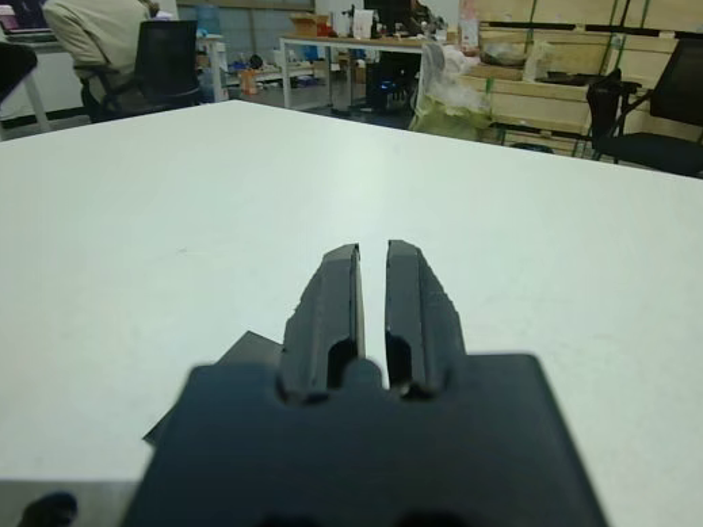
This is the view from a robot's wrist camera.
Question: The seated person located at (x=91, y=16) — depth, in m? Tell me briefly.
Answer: Looking through the camera, the seated person located at (x=91, y=16) is about 1.742 meters away.

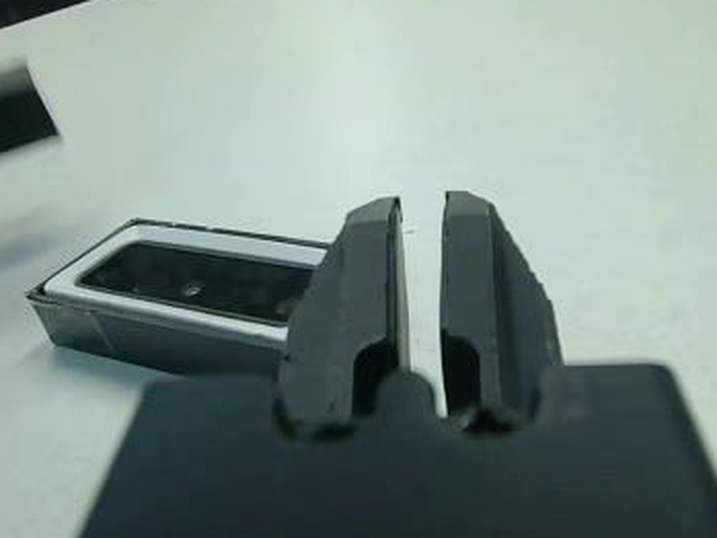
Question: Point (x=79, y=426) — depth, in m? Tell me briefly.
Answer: Looking through the camera, point (x=79, y=426) is about 0.182 meters away.

